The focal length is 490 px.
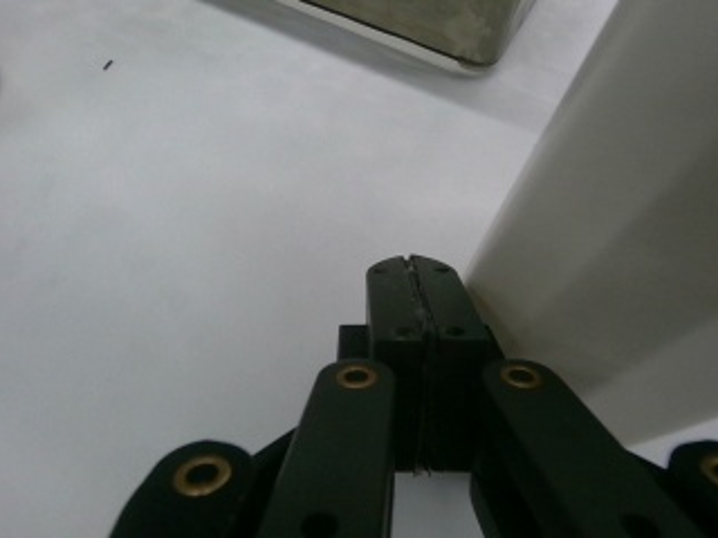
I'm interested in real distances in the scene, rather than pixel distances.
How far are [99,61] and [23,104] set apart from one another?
1.30 inches

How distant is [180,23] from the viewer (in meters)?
0.208

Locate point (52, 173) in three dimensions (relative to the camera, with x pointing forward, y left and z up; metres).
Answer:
(0.166, 0.104, 0.032)

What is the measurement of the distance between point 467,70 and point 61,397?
0.184 m

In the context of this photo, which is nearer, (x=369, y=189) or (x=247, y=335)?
(x=247, y=335)

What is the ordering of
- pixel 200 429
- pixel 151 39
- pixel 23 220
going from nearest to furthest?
pixel 200 429
pixel 23 220
pixel 151 39

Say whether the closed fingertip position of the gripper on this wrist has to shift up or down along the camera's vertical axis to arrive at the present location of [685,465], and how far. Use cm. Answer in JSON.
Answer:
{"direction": "down", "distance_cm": 1.7}

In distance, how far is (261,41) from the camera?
0.205 metres

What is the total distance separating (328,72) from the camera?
0.198m

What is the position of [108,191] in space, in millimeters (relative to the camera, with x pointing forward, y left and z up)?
(164, 84, 26)

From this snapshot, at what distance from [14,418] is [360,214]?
11.4 centimetres

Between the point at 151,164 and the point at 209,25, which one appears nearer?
the point at 151,164

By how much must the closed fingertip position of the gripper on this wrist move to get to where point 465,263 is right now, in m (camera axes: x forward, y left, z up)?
(0.046, -0.024, 0.008)

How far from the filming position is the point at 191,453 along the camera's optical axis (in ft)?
0.197

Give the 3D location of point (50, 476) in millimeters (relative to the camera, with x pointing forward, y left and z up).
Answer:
(122, 77, -52)

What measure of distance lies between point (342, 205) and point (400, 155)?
31mm

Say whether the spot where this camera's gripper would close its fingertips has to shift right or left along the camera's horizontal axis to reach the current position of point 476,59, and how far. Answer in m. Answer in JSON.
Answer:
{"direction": "right", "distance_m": 0.037}

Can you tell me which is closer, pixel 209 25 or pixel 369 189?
pixel 369 189

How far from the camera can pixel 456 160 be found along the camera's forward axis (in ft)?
0.590

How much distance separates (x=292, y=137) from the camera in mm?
180

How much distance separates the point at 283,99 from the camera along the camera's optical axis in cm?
18.9

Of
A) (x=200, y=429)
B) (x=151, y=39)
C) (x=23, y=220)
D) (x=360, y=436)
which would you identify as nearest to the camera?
(x=360, y=436)

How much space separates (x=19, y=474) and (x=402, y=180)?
0.459 ft

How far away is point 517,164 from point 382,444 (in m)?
0.147

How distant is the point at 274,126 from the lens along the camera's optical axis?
0.182 meters

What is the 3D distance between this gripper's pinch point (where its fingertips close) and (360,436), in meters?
0.055

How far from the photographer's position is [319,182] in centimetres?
17.1
